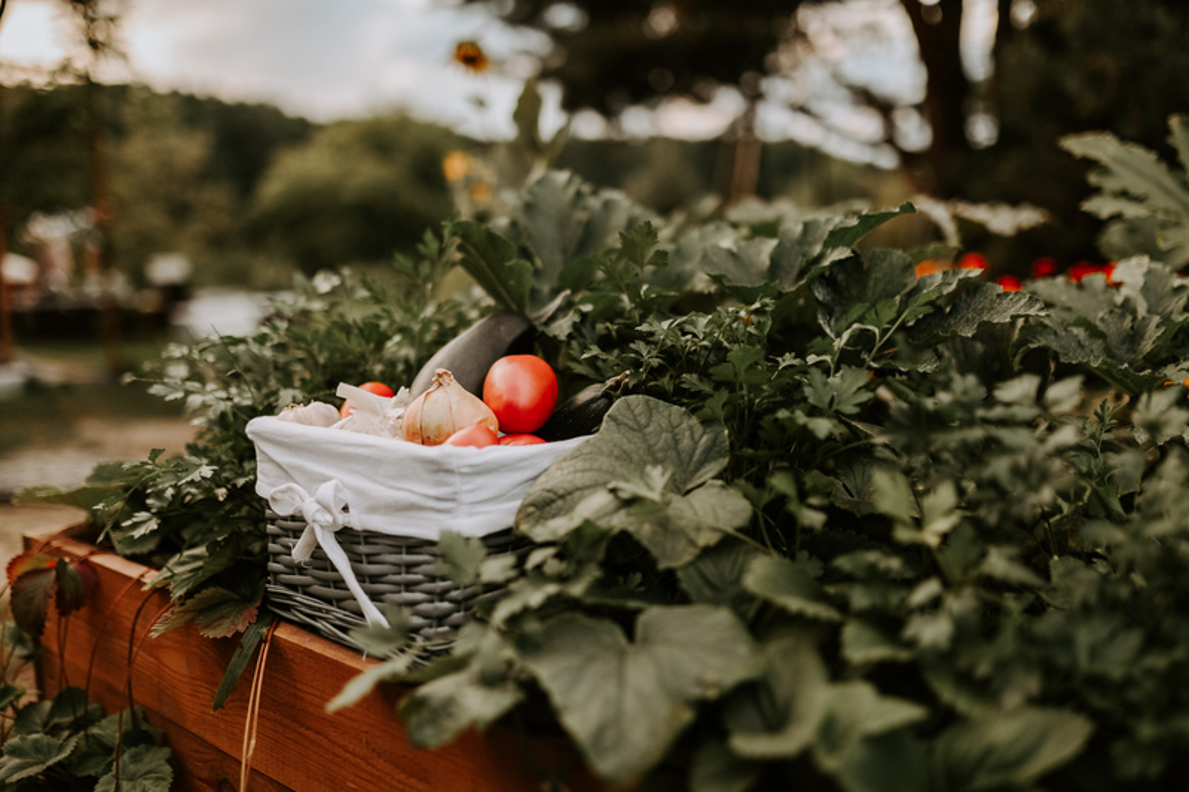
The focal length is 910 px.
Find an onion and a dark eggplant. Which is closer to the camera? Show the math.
Onion: pixel (445, 412), depth ≈ 77.7 cm
Dark eggplant: pixel (477, 351), depth ≈ 91.9 cm
Comparison: 77.7 < 91.9
Closer: onion
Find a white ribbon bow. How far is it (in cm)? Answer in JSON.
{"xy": [323, 534], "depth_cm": 72.0}
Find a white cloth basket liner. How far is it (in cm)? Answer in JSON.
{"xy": [390, 488], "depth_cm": 69.6}
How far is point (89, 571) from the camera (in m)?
0.966
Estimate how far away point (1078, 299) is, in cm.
93.0
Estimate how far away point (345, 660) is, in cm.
74.8
